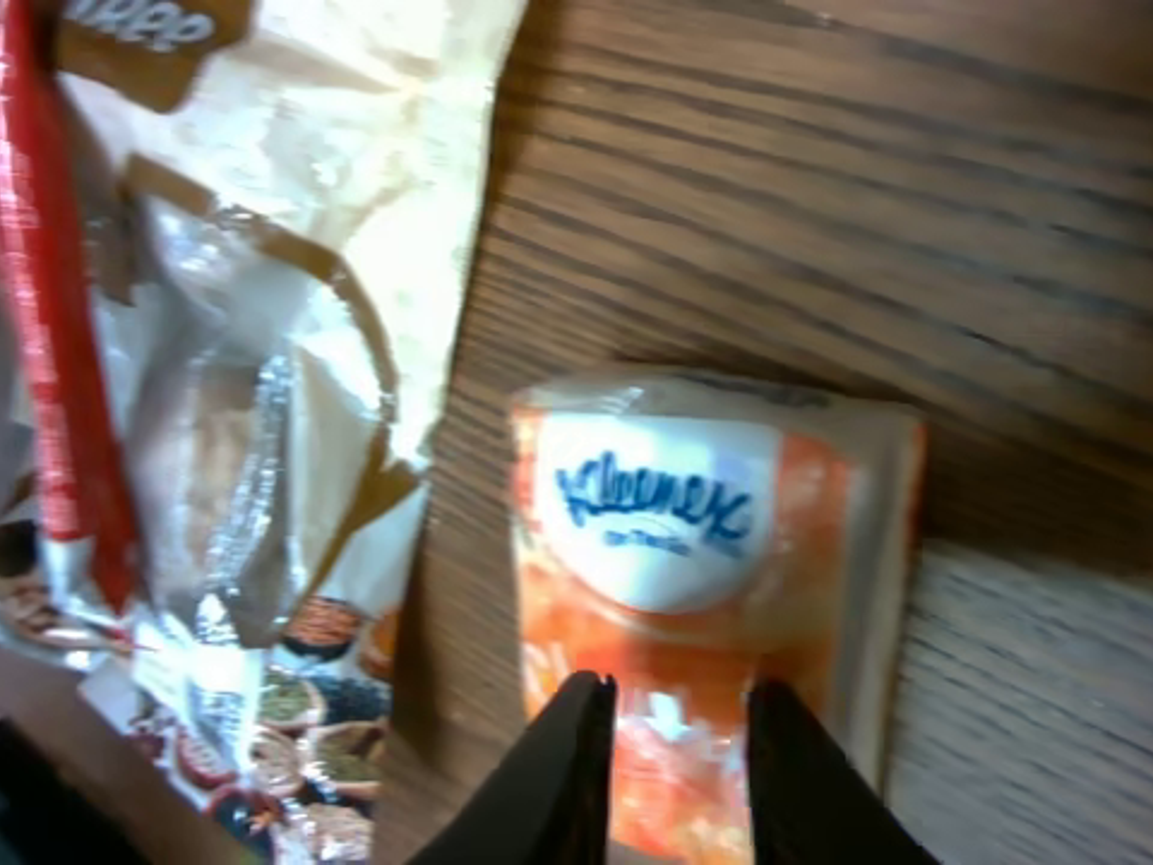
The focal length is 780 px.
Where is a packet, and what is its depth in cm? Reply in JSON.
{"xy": [717, 488], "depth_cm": 9.2}
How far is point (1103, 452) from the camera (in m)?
0.095
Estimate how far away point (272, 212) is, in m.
0.121
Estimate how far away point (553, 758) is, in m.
0.070
